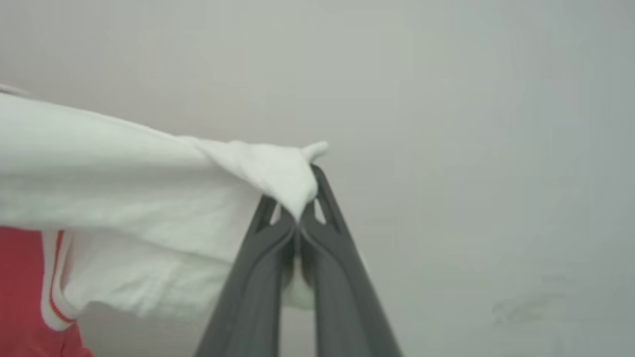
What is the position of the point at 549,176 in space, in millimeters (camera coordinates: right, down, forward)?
(236, -3, 390)

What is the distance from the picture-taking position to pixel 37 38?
289 mm

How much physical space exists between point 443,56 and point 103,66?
0.970ft

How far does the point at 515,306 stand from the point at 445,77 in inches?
12.03

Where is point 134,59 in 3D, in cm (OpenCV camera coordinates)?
(-15.7, -10.2, 30.4)

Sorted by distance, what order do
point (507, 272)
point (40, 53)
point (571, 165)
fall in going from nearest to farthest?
point (40, 53) → point (571, 165) → point (507, 272)

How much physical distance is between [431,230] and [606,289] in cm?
24.8

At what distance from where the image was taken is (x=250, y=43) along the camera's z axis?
1.006 feet

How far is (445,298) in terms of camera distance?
45.6cm

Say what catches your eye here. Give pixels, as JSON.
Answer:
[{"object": "garment", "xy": [98, 189]}]

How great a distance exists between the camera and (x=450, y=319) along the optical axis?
18.63 inches

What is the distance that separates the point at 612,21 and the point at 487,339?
1.261 ft

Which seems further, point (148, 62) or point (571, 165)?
point (571, 165)

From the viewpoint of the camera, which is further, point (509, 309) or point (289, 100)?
point (509, 309)

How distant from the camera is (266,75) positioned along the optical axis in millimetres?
320

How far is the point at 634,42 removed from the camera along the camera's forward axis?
1.082 feet

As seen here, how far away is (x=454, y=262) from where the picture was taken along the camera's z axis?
0.432 metres

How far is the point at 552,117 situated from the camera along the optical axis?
35.9 cm
